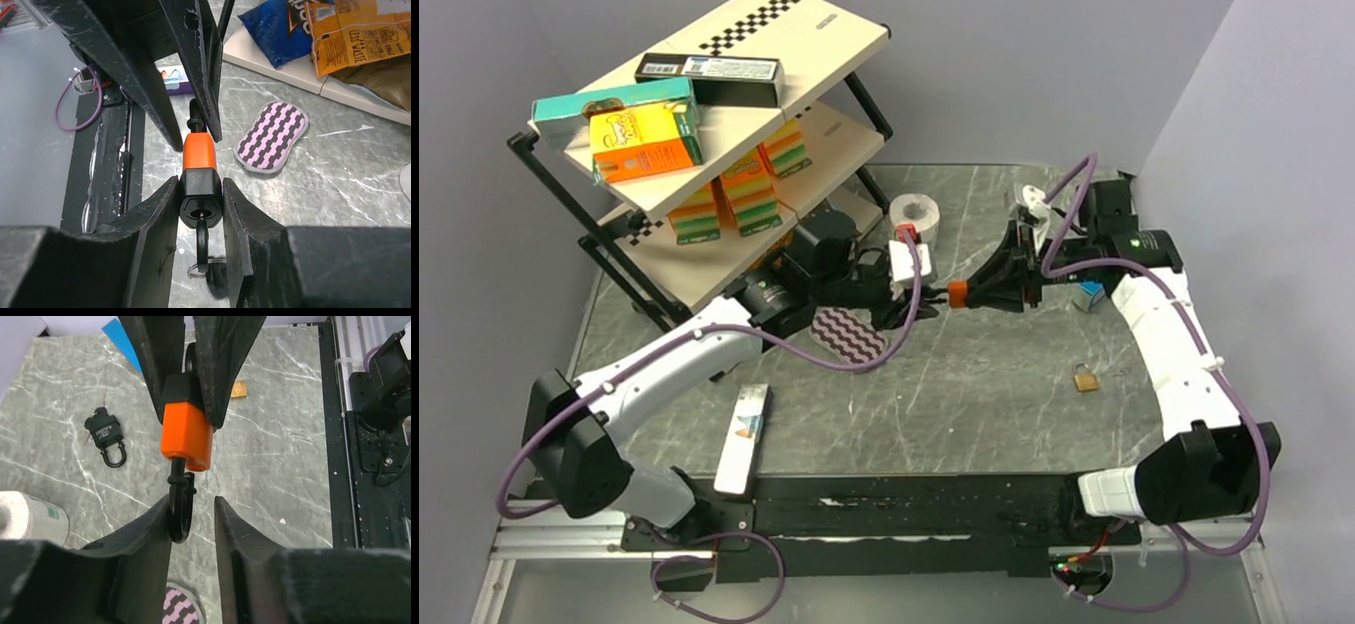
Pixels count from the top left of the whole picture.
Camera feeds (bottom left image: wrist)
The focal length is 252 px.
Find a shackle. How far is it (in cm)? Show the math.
Pixel: (180, 515)
Edges: (181, 458), (181, 542)
Apparent span = 542 - 458 = 84 px
True span ~ 4.2 cm
Distance = focal length * true span / apparent span = 252 * 4.2 / 84 = 12.6 cm
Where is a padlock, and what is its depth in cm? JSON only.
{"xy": [186, 434], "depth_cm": 12.0}
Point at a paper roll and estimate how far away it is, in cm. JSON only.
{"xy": [26, 515], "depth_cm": 35.2}
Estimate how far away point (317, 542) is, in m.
0.375
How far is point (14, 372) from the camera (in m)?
0.605
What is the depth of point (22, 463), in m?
0.504
